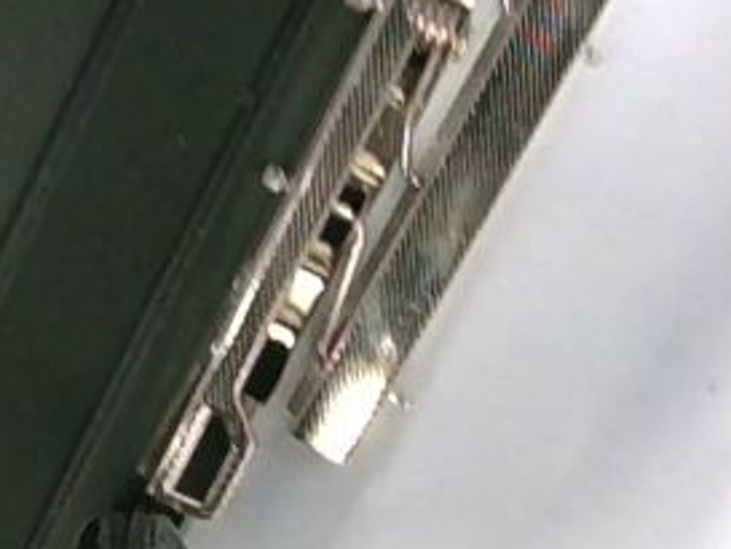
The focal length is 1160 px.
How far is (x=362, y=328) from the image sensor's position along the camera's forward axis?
15.6 cm

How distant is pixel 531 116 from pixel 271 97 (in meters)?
0.034

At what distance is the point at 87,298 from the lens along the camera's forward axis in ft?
0.480

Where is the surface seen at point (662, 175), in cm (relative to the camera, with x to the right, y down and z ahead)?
(3.7, -1.2, 16.2)

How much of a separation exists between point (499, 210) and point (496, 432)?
3.0cm

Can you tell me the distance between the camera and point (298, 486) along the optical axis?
15.6cm

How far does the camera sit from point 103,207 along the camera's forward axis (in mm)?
146

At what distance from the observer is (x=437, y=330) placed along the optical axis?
0.518 feet

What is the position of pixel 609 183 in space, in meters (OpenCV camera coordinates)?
(0.030, -0.011, 0.161)

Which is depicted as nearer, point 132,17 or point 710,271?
point 132,17

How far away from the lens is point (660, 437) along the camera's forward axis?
167mm

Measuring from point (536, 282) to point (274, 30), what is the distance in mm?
47

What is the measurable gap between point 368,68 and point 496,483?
0.190ft

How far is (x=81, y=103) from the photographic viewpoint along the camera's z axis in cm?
14.5

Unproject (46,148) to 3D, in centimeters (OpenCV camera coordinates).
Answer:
(-4.0, -1.6, 14.4)

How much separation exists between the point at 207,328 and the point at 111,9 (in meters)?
0.042

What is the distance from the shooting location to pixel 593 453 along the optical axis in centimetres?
16.5

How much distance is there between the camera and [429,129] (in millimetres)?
155
